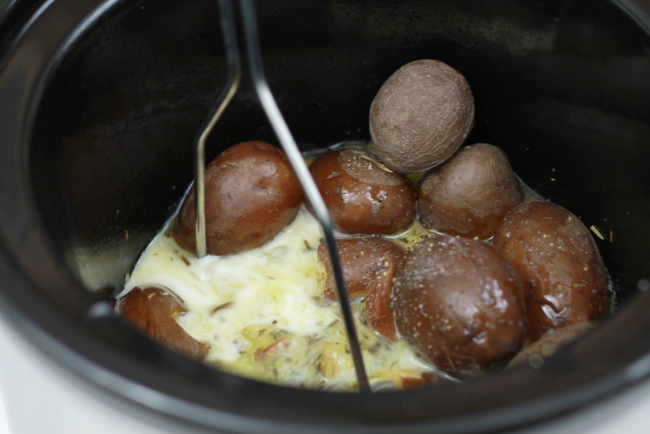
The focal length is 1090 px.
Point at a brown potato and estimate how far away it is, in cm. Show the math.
Pixel: (459, 304)
Opposite edges: (413, 246), (504, 359)
Apparent size = √((504 - 413)² + (359 - 246)²) = 145 px
True size ≈ 6.3 cm
Depth = focal length × true size / apparent size = 1090 × 6.3 / 145 = 47.4 cm
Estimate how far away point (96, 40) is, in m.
0.51
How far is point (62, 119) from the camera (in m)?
0.49
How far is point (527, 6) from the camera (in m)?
0.55
